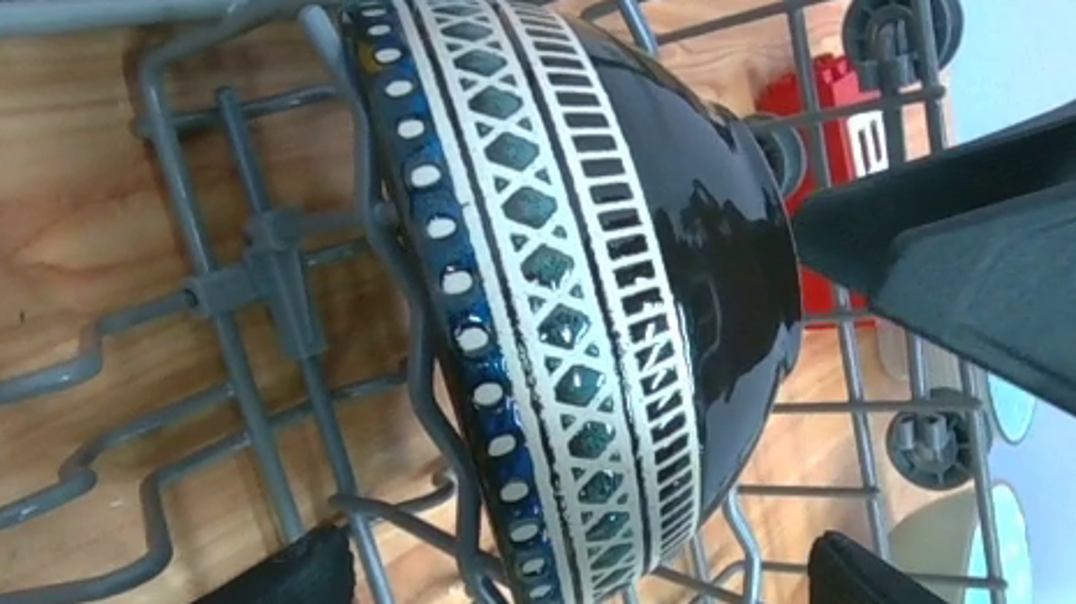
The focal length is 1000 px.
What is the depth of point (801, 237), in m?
0.188
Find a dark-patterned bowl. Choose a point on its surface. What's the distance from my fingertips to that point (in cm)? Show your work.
Where the fingertips would meet: at (575, 544), depth ≈ 14.9 cm
Dark-patterned bowl: at (600, 241), depth ≈ 13.1 cm
Forward = object depth - fingertip depth = 13.1 - 14.9 = -1.8 cm
Right of the fingertips ≈ 0.3 cm
Down from the fingertips ≈ -4.2 cm
Total distance = sqrt(forward^2 + right^2 + down^2) = sqrt((-1.8)^2 + 0.3^2 + (-4.2)^2) = 4.6 cm
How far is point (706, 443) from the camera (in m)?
0.148
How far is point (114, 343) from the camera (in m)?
0.176
